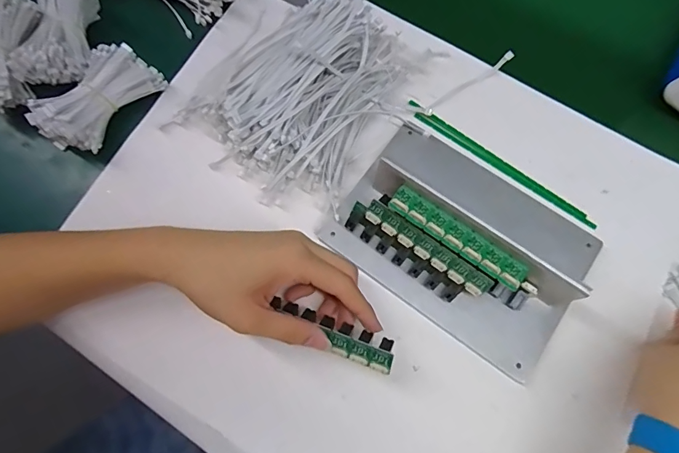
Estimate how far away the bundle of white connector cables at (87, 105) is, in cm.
38.3
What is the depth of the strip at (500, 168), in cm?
38.2
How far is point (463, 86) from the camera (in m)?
0.397
